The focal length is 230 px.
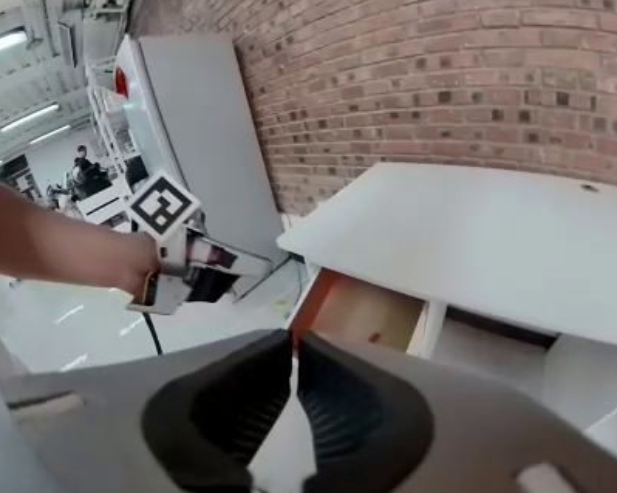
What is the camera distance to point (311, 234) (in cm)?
55.2

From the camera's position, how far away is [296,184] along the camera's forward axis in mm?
1369

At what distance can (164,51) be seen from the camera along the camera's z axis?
72.4cm

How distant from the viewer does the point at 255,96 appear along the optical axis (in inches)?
45.52

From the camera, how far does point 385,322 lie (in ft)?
1.913

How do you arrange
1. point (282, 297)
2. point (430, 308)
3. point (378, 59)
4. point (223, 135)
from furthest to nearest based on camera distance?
point (282, 297)
point (223, 135)
point (378, 59)
point (430, 308)

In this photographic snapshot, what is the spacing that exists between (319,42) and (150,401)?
114.6 centimetres

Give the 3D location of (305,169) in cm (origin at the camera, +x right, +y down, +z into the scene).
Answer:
(-1.5, -42.7, 124.5)

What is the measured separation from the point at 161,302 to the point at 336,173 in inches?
40.68

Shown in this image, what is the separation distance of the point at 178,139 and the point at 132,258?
96.3cm

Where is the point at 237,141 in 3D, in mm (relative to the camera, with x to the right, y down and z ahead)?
(-393, -577, 1173)

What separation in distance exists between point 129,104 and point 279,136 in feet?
2.801

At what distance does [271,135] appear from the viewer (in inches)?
49.65

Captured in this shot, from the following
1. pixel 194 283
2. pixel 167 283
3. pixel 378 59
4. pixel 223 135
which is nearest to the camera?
pixel 167 283

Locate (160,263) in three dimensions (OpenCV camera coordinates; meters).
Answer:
(-0.162, 0.022, 0.231)

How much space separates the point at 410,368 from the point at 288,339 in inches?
2.15

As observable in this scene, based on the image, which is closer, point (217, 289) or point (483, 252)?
point (217, 289)

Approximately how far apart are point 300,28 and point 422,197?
896 millimetres

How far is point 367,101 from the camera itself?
0.814 meters

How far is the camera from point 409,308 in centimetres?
57.3

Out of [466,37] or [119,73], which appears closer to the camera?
[466,37]

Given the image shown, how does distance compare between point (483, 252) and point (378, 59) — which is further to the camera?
point (378, 59)

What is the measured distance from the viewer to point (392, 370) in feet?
0.249
